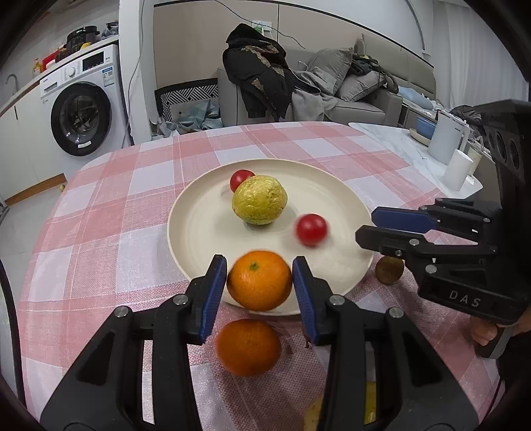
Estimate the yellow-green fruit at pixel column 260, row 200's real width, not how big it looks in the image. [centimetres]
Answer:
4.4 centimetres
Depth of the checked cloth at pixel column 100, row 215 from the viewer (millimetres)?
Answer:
207 millimetres
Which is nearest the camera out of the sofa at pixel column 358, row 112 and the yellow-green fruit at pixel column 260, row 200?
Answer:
The yellow-green fruit
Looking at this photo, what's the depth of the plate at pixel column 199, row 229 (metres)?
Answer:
0.193 metres
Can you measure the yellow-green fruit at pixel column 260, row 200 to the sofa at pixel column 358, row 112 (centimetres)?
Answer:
142.4 centimetres
